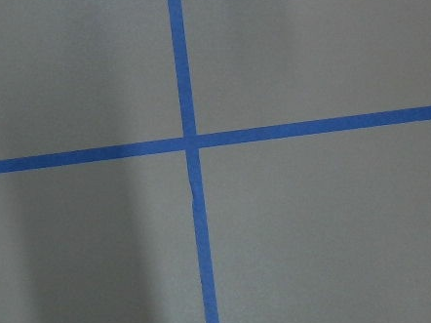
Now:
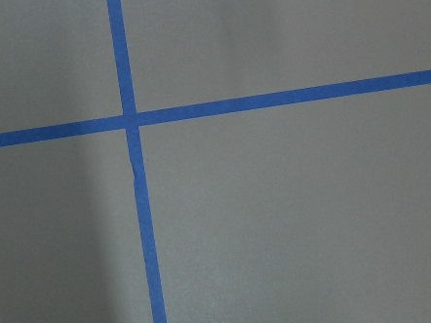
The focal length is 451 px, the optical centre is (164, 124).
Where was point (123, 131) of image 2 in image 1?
[182, 152]
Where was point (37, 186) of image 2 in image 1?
[97, 205]
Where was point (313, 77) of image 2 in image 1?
[375, 103]
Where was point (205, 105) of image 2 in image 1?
[265, 129]
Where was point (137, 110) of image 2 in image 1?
[198, 133]
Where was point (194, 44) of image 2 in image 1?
[255, 68]
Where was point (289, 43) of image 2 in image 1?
[351, 69]
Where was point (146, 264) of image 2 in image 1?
[203, 286]
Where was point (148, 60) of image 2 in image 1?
[210, 84]
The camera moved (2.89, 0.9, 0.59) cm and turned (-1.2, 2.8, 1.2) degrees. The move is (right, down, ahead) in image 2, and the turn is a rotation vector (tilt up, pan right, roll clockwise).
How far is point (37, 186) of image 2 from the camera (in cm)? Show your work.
Match in image 1: (97, 205)
Lens distortion: small
With the camera's turn undone = (97, 205) rotated by (1.2, -2.8, -1.2) degrees = (76, 198)
Disparity in x = 76 - 37 = 39 px
Pixels from centre = 76 - 164 = -88 px
Depth = (focal length · move right - pixels from centre · move ahead) / disparity = (451 · 2.89 - (-88) · 0.59) / 39 = (1303.39 - (-51.92)) / 39 = 1355.31 / 39 = 34.8 cm
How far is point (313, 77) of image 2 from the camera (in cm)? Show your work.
Match in image 1: (375, 103)
Lens distortion: small
With the camera's turn undone = (375, 103) rotated by (1.2, -2.8, -1.2) degrees = (348, 90)
Disparity in x = 348 - 313 = 35 px
Pixels from centre = 348 - 164 = 184 px
Depth = (focal length · move right - pixels from centre · move ahead) / disparity = (451 · 2.89 - 184 · 0.59) / 35 = (1303.39 - 108.56) / 35 = 1194.83 / 35 = 34.1 cm
